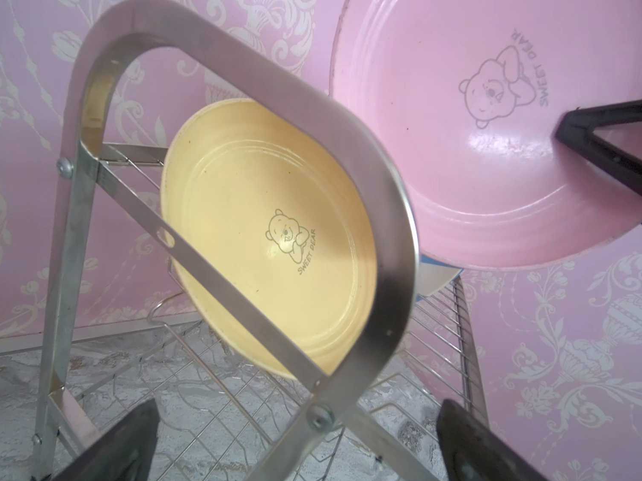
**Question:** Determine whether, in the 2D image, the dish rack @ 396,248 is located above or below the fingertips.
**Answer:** Above

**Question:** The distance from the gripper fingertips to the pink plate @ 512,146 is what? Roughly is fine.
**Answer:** About 0.21 m

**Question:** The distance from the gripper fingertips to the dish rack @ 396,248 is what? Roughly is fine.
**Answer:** About 0.06 m

